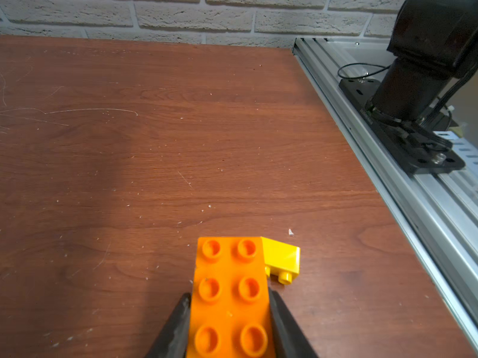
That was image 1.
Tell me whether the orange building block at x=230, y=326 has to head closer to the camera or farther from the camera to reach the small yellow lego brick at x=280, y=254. Farther
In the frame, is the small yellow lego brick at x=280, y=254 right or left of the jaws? Right
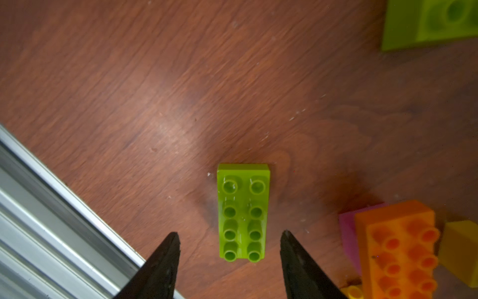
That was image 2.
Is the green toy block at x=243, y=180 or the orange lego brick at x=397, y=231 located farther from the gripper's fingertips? The orange lego brick
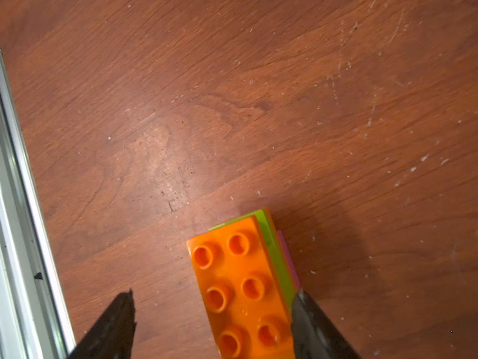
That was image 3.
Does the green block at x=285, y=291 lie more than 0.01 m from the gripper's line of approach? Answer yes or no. Yes
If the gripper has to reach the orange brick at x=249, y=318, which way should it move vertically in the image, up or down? Down
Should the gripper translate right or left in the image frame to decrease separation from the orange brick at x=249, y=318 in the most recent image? Right
